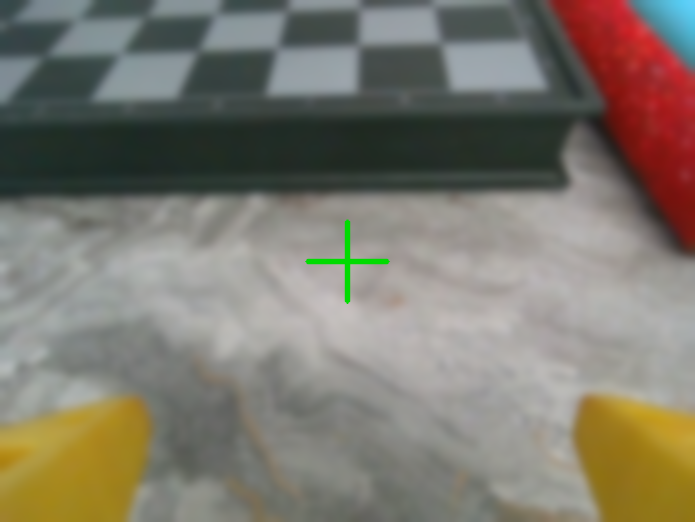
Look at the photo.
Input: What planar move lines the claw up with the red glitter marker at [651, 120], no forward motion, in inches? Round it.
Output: 5 inches right and 2 inches up.
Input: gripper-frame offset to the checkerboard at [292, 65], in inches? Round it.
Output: Roughly 1 inch left, 3 inches up and 6 inches forward.
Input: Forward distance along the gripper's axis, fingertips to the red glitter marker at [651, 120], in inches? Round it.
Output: 5 inches more.
